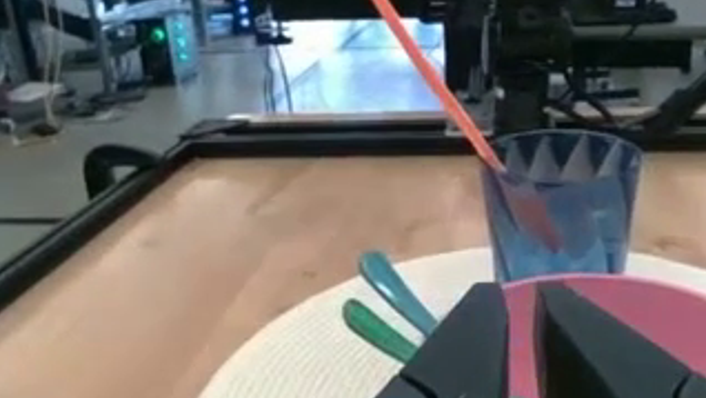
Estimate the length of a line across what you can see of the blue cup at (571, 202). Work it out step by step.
Real span ≈ 7.6 cm
Endpoints: (486, 209), (633, 197)
Span in the image = √((633 - 486)² + (209 - 197)²) = 147 px
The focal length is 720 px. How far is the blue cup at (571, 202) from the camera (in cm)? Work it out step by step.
Distance from the camera = focal length × real span / span in the image = 720 × 7.6 / 147 = 37.2 cm
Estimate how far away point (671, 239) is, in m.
0.546
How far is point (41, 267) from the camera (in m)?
0.534
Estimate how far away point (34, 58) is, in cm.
480.2
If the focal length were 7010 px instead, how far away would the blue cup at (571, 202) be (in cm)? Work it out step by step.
Distance from the camera = focal length × real span / span in the image = 7010 × 7.6 / 147 = 362.4 cm
